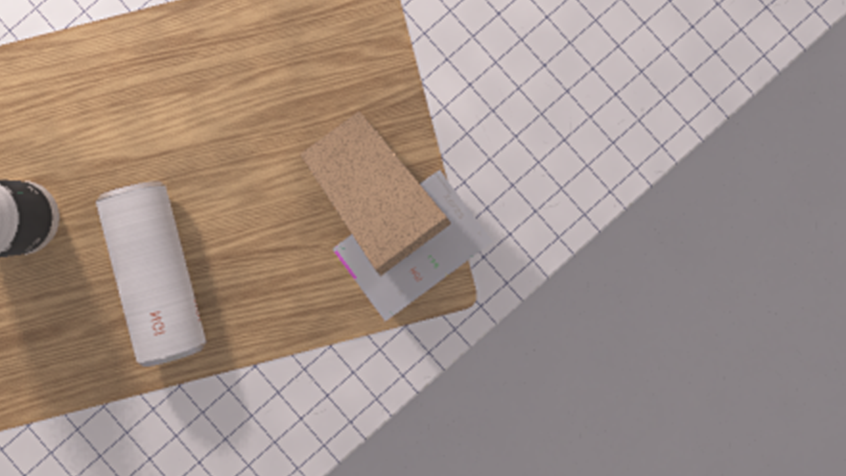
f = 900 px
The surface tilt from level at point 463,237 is 0 deg.
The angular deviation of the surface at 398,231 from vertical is 40 deg.
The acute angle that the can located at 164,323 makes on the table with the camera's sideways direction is 75 deg.
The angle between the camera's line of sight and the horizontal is 87 deg.
